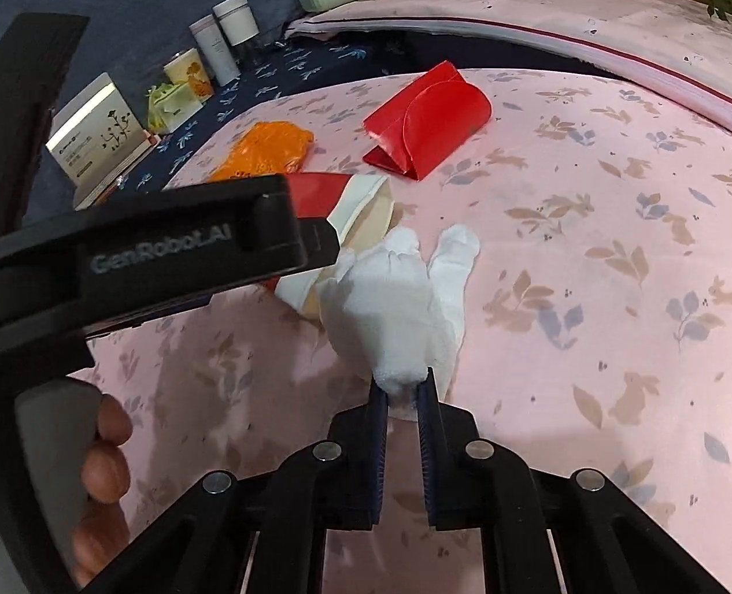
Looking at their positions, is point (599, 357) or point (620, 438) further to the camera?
point (599, 357)

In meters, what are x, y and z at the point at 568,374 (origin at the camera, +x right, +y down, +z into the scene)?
(0.081, 0.032, 0.126)

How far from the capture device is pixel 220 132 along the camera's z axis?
1.459ft

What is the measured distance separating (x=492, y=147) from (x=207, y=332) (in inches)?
8.80

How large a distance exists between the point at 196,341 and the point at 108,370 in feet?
0.360

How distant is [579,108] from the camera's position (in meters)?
0.219

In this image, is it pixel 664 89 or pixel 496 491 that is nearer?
pixel 496 491

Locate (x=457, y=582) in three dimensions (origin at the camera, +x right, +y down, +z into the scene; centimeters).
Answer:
(3.0, 10.4, 9.7)

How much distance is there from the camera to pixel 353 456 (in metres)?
0.081

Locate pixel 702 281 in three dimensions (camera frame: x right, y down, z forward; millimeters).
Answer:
(165, -7, 118)

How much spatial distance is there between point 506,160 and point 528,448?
175mm

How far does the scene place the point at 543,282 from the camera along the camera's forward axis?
153mm

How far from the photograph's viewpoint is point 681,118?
0.182 metres

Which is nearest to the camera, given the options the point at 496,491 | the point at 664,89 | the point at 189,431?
the point at 496,491

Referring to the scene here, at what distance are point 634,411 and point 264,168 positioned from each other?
0.977 feet

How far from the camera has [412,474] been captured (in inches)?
4.98

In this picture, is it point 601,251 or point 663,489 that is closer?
point 663,489

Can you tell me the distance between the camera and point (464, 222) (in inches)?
7.47

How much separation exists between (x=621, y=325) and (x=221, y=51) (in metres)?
0.899

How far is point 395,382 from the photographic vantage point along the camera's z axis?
4.40 inches

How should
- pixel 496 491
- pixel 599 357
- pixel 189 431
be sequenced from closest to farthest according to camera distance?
pixel 496 491 → pixel 599 357 → pixel 189 431

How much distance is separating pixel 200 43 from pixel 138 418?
80.9 cm

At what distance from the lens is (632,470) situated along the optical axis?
95 mm
